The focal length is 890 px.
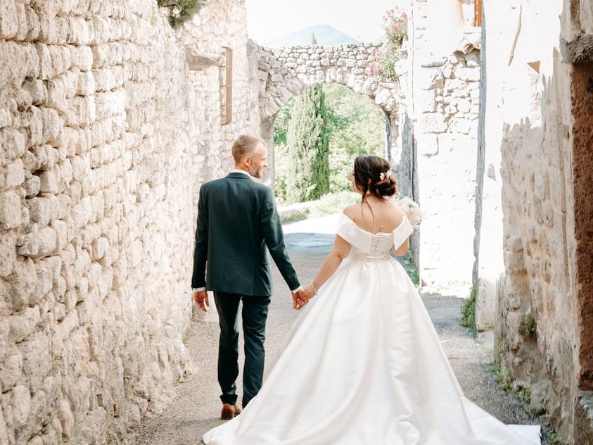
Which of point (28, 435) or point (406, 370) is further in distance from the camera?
point (406, 370)

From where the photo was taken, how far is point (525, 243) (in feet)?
20.4

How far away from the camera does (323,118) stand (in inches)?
1208

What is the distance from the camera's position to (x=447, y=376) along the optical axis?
4.96m

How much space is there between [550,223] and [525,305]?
1.10 metres

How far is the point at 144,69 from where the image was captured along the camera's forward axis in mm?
6304

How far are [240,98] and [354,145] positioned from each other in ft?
91.9

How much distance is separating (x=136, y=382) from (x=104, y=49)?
2.07 m

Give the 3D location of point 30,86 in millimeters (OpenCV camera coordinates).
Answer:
(-1058, -542, 3527)

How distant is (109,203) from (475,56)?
669 centimetres

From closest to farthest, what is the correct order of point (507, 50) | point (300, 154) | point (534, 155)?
point (534, 155)
point (507, 50)
point (300, 154)

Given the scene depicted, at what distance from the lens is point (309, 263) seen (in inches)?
555

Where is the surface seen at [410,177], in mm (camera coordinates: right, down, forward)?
(1693, -674, 13214)

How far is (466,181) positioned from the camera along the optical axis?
35.4 ft

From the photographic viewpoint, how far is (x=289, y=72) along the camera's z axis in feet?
64.9

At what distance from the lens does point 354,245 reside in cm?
516

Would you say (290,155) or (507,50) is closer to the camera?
(507,50)

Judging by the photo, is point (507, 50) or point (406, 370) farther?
point (507, 50)

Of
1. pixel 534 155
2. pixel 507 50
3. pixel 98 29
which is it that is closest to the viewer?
pixel 98 29

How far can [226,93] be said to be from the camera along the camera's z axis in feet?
39.1

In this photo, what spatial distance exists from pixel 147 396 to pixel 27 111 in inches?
106

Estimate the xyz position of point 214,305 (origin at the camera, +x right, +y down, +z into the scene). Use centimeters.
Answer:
(-87, 88, 936)

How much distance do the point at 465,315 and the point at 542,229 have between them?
322 cm
